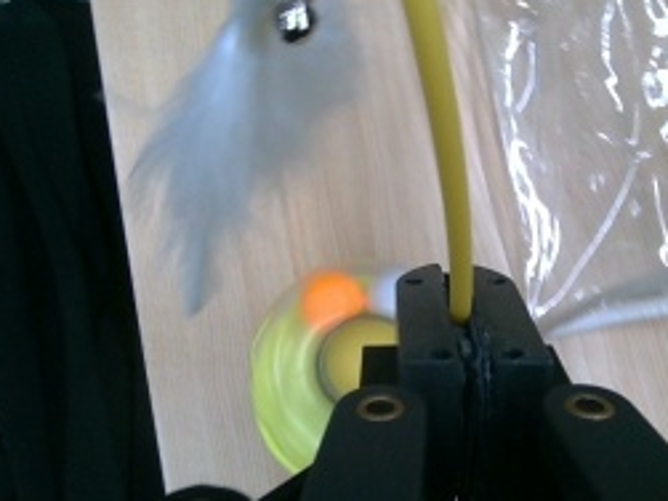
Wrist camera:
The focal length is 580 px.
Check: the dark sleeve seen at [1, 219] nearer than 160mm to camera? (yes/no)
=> No
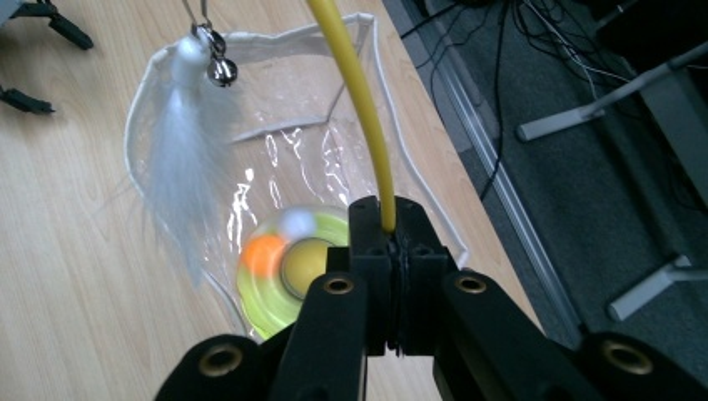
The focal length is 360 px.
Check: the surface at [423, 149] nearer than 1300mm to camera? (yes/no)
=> Yes
